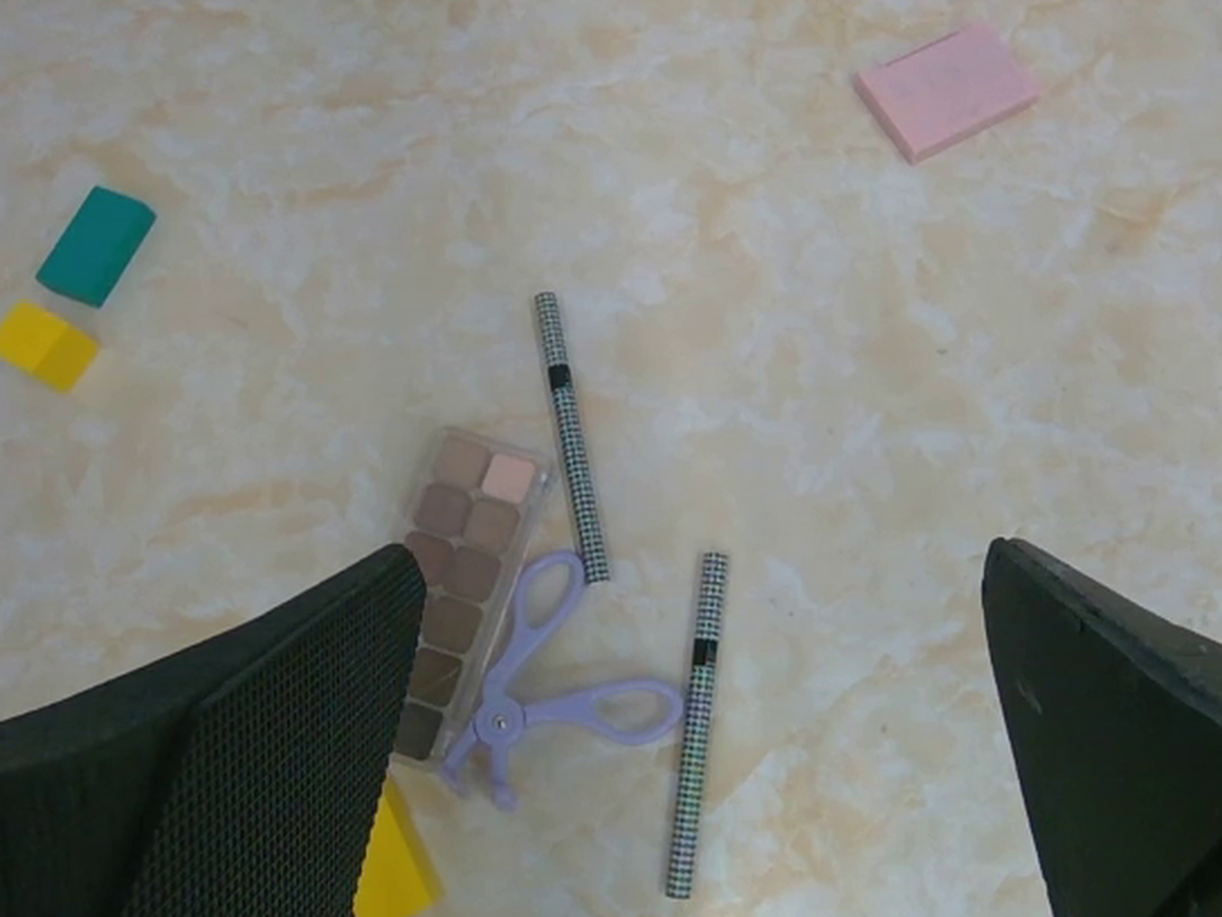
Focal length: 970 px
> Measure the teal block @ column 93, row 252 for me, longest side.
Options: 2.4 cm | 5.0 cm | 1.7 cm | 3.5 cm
5.0 cm
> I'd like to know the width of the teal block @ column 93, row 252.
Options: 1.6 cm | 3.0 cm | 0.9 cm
3.0 cm
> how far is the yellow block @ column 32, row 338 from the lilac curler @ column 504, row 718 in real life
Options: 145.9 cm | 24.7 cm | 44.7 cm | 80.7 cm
24.7 cm
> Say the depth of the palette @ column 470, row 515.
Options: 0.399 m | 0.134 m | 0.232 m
0.399 m
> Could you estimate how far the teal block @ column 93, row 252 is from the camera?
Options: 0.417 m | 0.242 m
0.417 m
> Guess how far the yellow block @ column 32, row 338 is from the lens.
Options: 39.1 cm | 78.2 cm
39.1 cm
